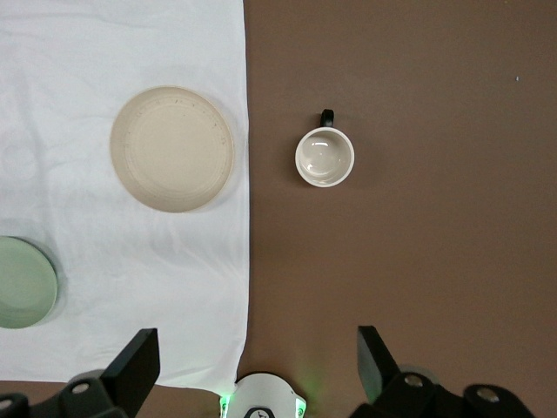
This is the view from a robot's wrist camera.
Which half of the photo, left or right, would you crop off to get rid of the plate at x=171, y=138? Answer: Left
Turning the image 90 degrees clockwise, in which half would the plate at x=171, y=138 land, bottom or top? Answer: Top
